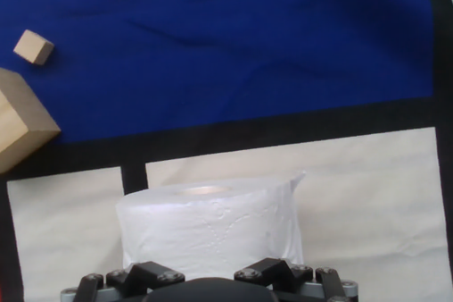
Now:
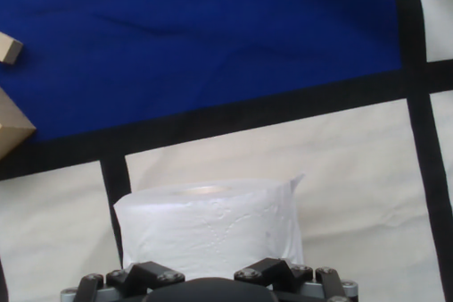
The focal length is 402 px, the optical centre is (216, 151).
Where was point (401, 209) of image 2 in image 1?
[420, 239]
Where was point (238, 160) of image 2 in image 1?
[257, 176]
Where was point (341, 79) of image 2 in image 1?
[369, 102]
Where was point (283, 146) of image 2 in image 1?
[304, 166]
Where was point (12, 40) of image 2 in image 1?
[45, 42]
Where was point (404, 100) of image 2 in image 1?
[432, 129]
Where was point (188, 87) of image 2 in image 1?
[213, 99]
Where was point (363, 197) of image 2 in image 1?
[382, 223]
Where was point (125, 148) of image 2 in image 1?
[146, 156]
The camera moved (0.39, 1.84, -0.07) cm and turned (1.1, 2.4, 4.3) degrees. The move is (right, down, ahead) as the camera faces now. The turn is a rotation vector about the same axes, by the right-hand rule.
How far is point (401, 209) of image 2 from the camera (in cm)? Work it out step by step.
In image 1: (420, 239)
Lens distortion: small
Corrected for the turn = (420, 239) rotated by (-1.1, -2.4, -4.3) degrees = (406, 231)
Disparity in y = 231 - 209 = 22 px
Pixels from centre = 231 - 151 = 80 px
Depth = (focal length * move down - pixels from centre * move ahead) / disparity = (402 * 1.84 - 80 * (-0.07)) / 22 = (739.68 - (-5.6)) / 22 = 745.28 / 22 = 33.9 cm
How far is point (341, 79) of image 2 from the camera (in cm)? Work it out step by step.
In image 1: (369, 102)
Lens distortion: small
Corrected for the turn = (369, 102) rotated by (-1.1, -2.4, -4.3) degrees = (346, 100)
Disparity in y = 100 - 79 = 21 px
Pixels from centre = 100 - 151 = -51 px
Depth = (focal length * move down - pixels from centre * move ahead) / disparity = (402 * 1.84 - (-51) * (-0.07)) / 21 = (739.68 - 3.57) / 21 = 736.11 / 21 = 35.1 cm
